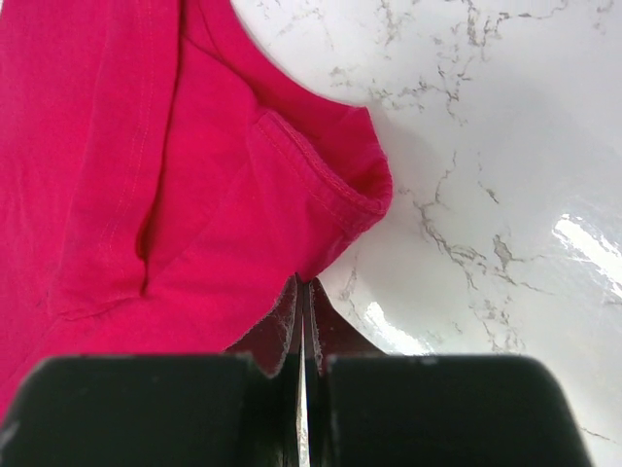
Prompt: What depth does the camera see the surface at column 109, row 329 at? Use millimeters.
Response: 260 mm

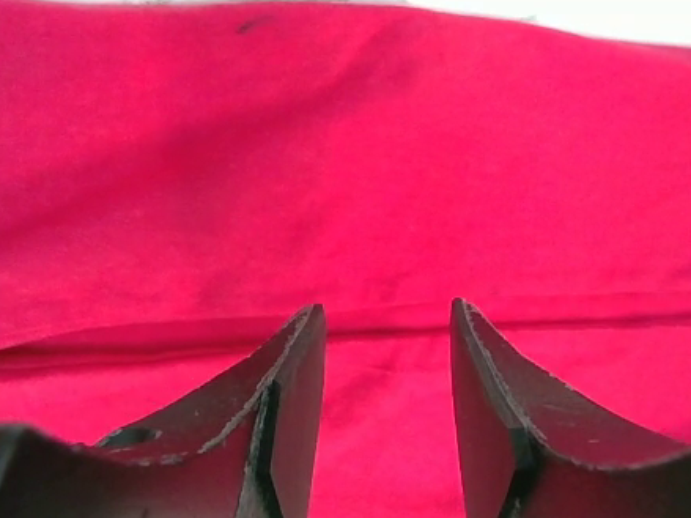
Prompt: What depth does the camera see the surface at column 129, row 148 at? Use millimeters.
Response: 187 mm

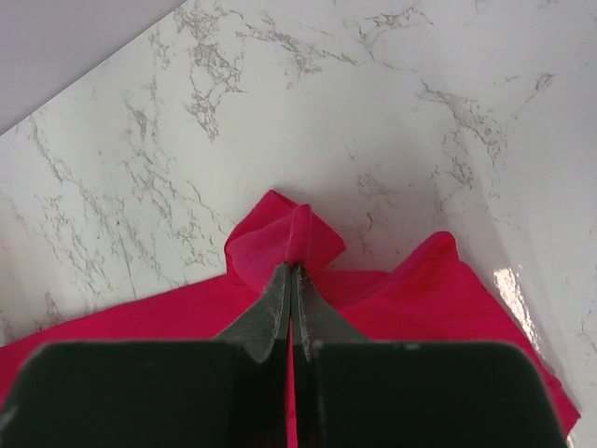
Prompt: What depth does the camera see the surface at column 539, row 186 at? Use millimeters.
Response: 235 mm

